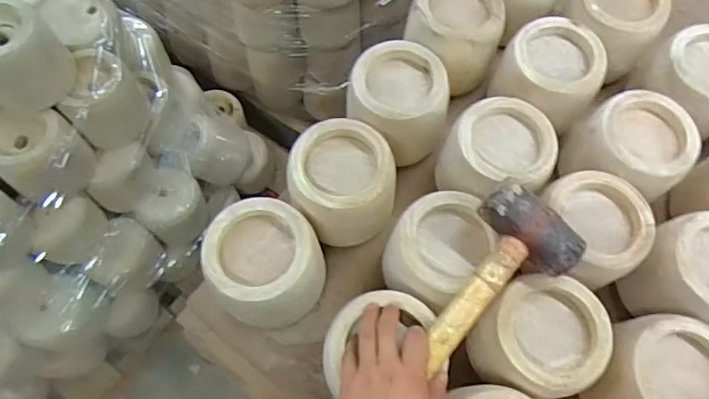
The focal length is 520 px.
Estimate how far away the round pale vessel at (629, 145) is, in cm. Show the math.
Edges: (573, 125), (696, 161)
Actual size ≈ 17.1 cm
Size in the image = √((696 - 573)² + (161 - 125)²) = 128 px
Depth = focal length × actual size / size in the image = 520 × 17.1 / 128 = 69.5 cm
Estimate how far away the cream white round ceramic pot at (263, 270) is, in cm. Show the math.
Edges: (262, 197), (262, 328)
Actual size ≈ 15.7 cm
Size in the image = 328 - 197 = 131 px
Depth = focal length × actual size / size in the image = 520 × 15.7 / 131 = 62.3 cm
